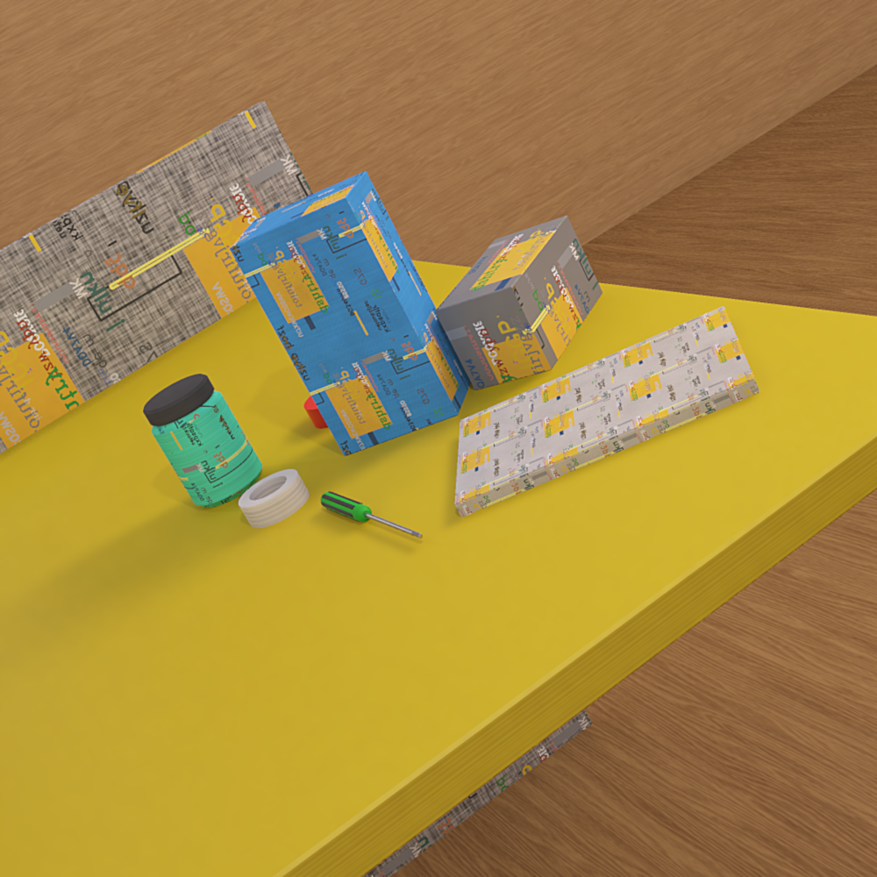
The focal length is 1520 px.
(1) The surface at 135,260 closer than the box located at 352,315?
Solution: No.
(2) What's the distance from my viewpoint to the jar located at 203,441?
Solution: 119.3 centimeters.
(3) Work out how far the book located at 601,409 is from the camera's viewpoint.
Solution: 100.3 centimeters.
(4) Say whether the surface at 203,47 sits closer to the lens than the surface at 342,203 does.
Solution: No.
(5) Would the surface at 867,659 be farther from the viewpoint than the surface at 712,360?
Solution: Yes.
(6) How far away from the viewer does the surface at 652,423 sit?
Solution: 95.0 centimeters.
